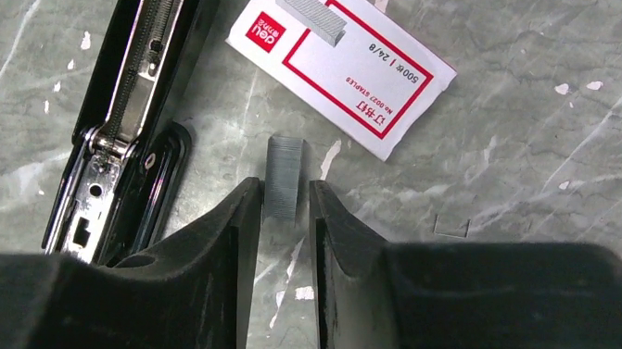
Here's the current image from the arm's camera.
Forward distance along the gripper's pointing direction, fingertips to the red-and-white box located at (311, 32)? 1.2 inches
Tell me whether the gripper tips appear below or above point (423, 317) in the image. above
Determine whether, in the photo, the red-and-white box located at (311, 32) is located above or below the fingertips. above
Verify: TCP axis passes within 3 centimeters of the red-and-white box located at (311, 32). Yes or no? no
